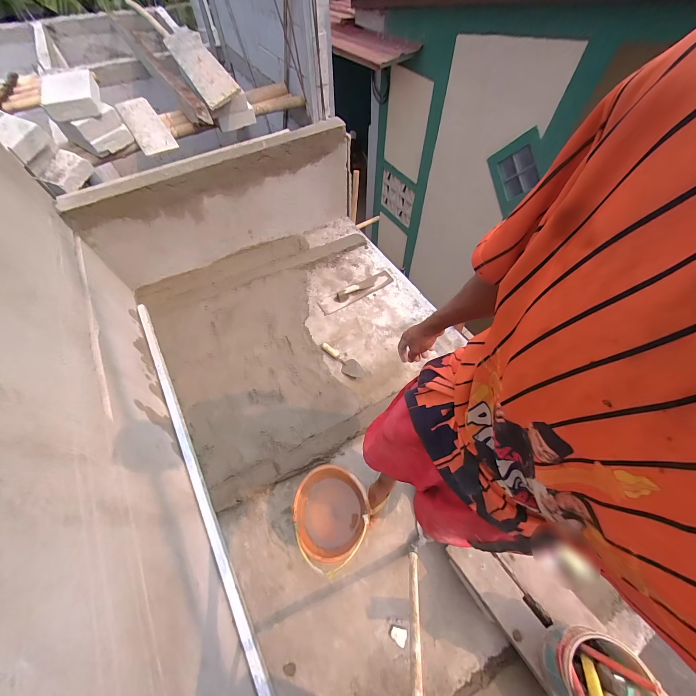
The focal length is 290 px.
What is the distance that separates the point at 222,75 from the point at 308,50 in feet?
1.631

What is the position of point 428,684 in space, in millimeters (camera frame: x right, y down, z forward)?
(257, 1070, 929)

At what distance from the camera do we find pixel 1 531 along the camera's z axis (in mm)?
483

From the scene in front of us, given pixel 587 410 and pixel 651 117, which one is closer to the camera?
pixel 651 117

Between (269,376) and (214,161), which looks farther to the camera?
(214,161)

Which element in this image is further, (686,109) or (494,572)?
(494,572)

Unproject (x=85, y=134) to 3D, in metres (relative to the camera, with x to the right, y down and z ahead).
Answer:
(-1.348, -1.093, 1.500)

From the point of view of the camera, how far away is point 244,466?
3.957 ft

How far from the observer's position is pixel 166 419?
3.677 feet

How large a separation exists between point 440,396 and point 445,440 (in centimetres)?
7.4

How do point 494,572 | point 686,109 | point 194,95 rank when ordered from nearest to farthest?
point 686,109 → point 494,572 → point 194,95

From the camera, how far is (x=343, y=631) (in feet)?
3.283

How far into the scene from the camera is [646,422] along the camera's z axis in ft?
0.540

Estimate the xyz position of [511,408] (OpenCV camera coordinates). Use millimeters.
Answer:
(154, 57, 276)

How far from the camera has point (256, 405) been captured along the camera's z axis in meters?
1.289

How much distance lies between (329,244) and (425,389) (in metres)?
1.640

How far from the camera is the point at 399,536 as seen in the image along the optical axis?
1116 millimetres

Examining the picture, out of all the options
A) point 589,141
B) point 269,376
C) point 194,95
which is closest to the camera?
point 589,141

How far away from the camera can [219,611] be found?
3.080ft

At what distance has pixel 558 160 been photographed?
0.735ft

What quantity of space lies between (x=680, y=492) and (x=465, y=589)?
120.7cm

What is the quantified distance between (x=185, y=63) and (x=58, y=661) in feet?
6.911

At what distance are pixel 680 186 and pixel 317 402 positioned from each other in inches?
51.03
